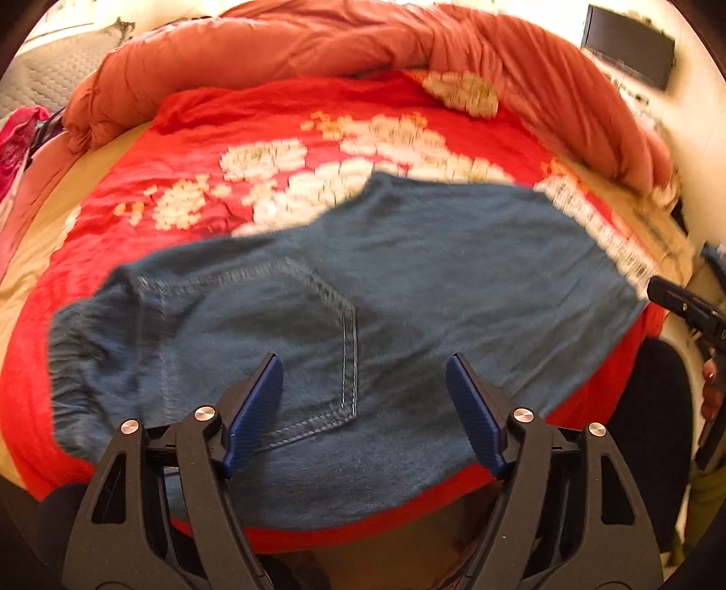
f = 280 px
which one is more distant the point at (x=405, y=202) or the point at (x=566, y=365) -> the point at (x=405, y=202)
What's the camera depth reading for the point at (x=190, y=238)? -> 0.199 meters
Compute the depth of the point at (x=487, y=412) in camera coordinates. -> 0.074 meters
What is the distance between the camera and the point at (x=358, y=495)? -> 0.097 meters
